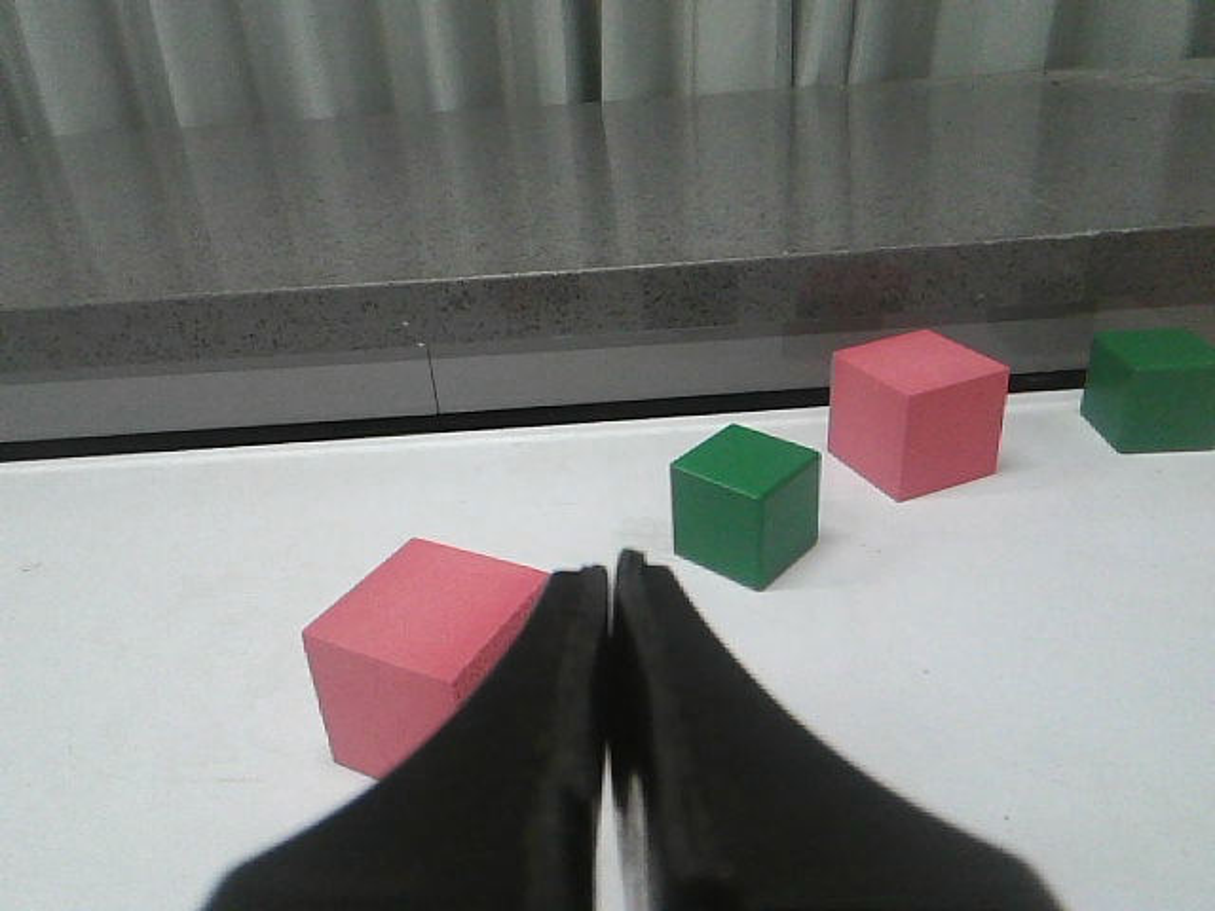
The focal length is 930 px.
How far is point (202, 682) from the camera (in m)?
0.371
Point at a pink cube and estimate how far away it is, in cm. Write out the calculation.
Pixel: (409, 648)
Opposite edges: (325, 720), (505, 560)
Span in the image = sqrt((505 - 325)**2 + (720 - 560)**2) = 241 px
True span ~ 8.0 cm
Distance from the camera = focal length * true span / span in the image = 930 * 8.0 / 241 = 30.9 cm
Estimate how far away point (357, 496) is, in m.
0.491
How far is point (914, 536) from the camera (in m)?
0.428
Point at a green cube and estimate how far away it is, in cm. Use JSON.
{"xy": [745, 501], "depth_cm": 38.1}
